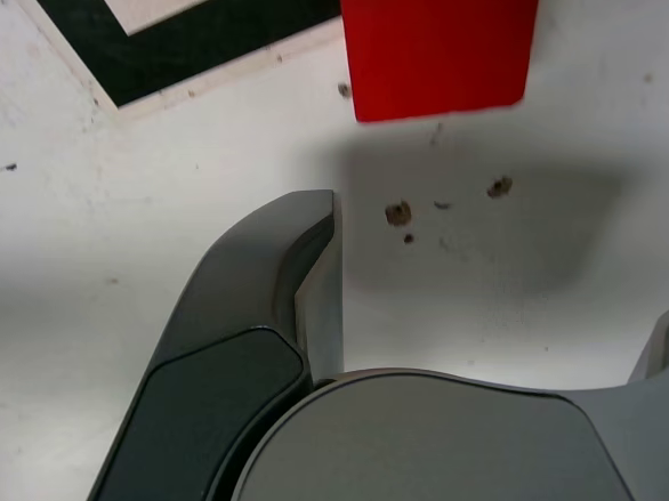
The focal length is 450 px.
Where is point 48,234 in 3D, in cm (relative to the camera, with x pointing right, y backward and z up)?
(-12.2, -18.7, 0.7)

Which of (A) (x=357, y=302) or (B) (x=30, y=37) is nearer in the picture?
(B) (x=30, y=37)

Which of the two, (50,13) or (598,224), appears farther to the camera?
(598,224)

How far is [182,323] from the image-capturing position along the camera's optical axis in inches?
3.11

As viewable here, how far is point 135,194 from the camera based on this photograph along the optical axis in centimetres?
17.3

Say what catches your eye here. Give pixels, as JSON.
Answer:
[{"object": "red cube", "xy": [437, 40]}]

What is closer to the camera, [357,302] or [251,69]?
[251,69]

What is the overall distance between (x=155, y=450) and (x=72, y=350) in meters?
0.224

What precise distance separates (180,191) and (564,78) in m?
0.140

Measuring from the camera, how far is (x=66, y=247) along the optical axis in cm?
19.2

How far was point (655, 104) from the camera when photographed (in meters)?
0.150

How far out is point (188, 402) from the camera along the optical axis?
2.61 inches

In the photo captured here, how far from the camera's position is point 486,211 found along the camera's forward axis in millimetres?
181

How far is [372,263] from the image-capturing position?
0.658 feet

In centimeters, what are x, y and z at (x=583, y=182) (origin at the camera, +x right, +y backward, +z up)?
(9.6, -17.2, 2.6)

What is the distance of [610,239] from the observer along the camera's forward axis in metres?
0.192

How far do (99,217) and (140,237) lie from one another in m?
0.018

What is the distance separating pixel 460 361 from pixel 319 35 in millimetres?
193
